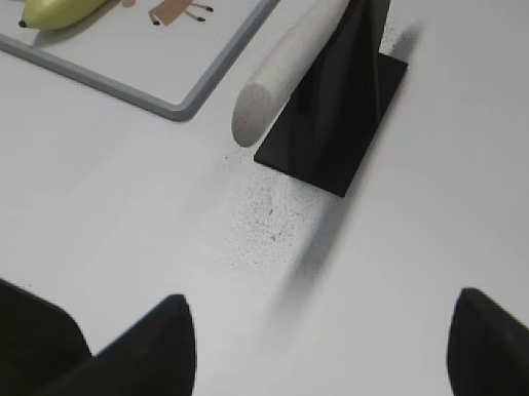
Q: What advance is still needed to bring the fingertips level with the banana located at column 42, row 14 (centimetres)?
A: 34.4
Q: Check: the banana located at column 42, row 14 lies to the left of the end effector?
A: Yes
